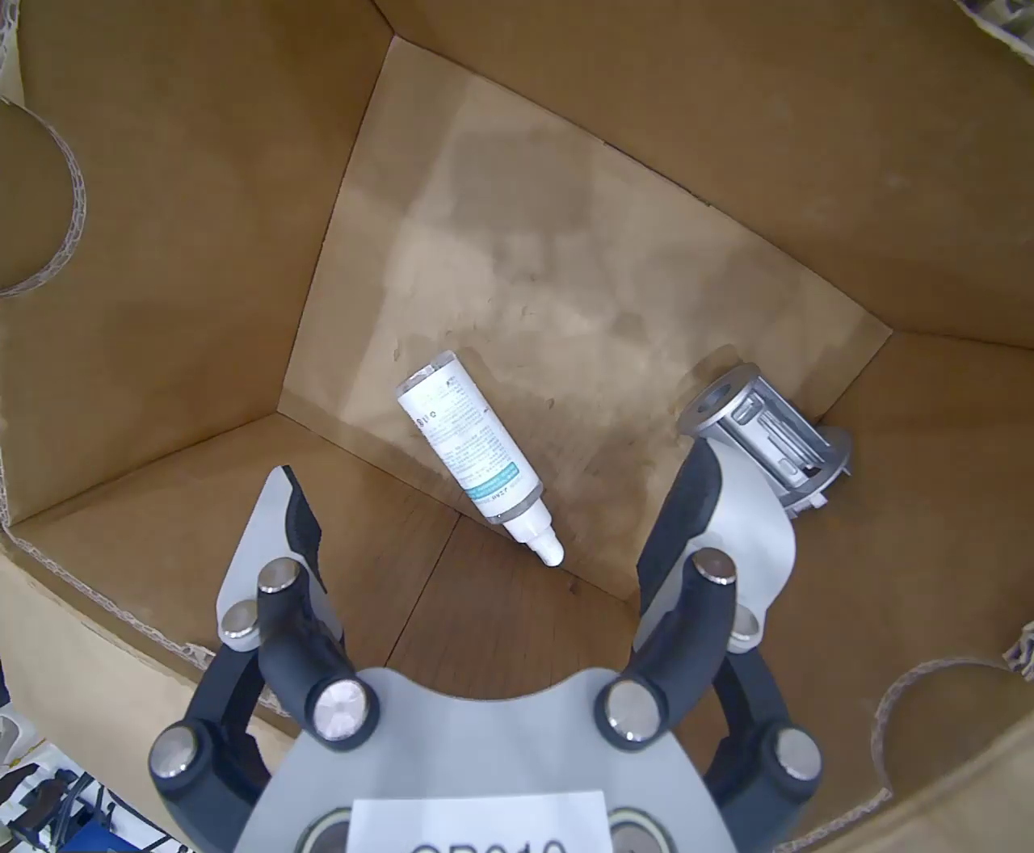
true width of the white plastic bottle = 3.8 centimeters.
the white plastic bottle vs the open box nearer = The open box.
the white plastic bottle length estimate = 14.0 centimeters.
